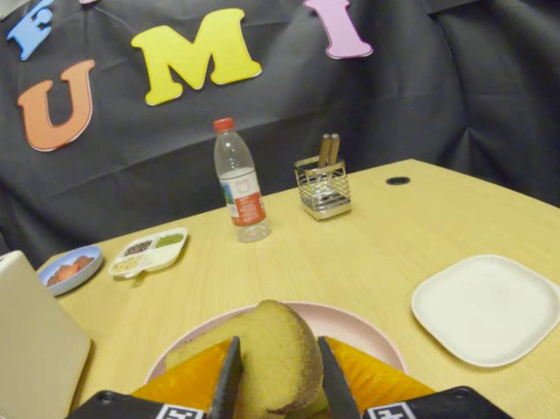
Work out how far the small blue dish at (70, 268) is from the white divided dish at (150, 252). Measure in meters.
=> 0.233 m
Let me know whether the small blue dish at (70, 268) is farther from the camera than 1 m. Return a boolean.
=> false
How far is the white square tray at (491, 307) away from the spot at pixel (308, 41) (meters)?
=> 0.900 m
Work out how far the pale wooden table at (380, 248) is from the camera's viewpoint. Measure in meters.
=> 0.351 m
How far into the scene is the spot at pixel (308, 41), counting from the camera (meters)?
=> 0.712 m
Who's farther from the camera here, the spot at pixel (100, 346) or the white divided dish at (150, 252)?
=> the white divided dish at (150, 252)
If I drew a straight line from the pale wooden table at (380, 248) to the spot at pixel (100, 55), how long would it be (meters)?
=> 0.974 m
